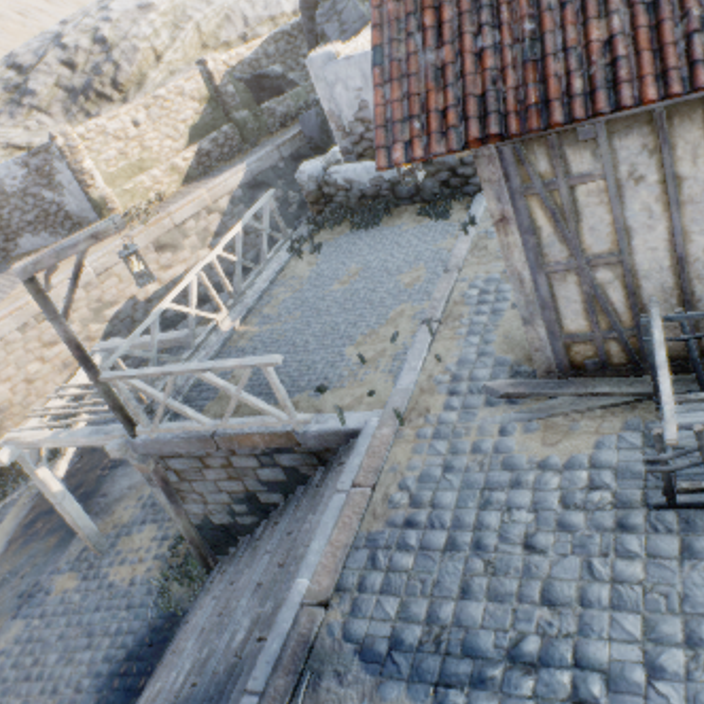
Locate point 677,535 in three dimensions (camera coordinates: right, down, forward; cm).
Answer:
(267, 150, 559)

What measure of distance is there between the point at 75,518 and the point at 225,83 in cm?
1701

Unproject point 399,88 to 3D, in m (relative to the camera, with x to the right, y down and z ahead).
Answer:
(0.47, -2.61, 6.60)

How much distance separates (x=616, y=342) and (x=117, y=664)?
9.31 m

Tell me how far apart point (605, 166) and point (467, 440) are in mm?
3162

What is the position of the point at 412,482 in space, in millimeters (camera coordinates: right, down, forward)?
(647, 1373, 7245)

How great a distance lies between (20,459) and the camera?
489 inches

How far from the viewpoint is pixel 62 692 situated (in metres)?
11.2

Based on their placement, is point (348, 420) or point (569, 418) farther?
point (348, 420)

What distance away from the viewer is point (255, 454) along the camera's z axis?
9.54 m

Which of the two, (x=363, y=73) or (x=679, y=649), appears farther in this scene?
(x=363, y=73)

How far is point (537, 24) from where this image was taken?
6023mm

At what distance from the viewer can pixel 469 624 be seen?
5.64m

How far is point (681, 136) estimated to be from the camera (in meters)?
5.68

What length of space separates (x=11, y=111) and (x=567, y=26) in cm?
2876

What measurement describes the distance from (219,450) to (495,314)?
434 cm

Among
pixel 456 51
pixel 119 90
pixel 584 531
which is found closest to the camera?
pixel 584 531

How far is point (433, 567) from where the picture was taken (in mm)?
6245

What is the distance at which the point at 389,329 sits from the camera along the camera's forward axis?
33.0 feet

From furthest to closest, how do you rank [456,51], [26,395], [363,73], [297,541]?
[26,395], [363,73], [297,541], [456,51]

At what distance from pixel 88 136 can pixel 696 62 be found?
20391mm

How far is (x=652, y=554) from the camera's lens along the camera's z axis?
5534 mm

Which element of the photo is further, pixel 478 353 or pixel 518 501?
pixel 478 353
